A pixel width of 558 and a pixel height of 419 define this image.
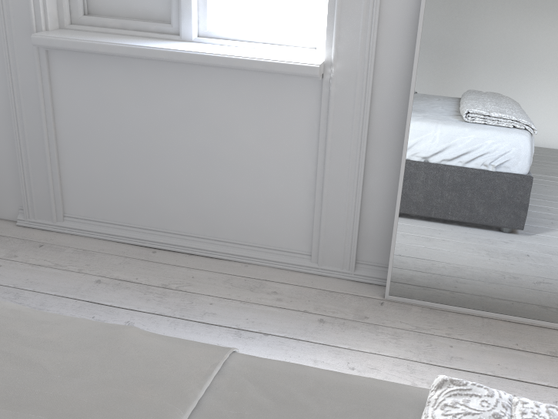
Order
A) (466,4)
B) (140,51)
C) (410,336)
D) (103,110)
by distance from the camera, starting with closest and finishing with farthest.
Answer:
(466,4), (410,336), (140,51), (103,110)

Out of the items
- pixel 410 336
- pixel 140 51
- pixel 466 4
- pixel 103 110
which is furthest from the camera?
pixel 103 110

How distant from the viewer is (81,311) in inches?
92.8

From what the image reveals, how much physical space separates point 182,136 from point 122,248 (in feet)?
1.77

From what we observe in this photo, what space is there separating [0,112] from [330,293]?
1.51m

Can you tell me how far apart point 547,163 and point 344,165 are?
696 mm

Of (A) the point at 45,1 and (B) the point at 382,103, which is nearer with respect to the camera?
(B) the point at 382,103

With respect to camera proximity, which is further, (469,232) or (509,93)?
(469,232)

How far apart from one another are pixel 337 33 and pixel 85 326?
139 cm

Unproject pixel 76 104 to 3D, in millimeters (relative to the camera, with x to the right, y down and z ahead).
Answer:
(-785, -408, 2703)

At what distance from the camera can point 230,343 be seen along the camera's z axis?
2211 mm

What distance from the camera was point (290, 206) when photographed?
261 centimetres

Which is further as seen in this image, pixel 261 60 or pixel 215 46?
pixel 215 46

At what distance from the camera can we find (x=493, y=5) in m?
2.10

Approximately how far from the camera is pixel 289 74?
2.38 meters

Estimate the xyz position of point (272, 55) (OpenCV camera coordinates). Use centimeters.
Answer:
(-2, -53, 239)

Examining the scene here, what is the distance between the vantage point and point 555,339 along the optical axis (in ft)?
7.51

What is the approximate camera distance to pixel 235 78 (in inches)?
97.7

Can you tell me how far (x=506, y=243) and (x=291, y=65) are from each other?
37.7 inches

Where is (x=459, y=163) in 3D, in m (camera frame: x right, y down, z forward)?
(0.61, -0.15, 2.28)

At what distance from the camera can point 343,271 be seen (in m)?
2.63

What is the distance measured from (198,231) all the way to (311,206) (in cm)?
49

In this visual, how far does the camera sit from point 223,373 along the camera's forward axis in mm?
1204
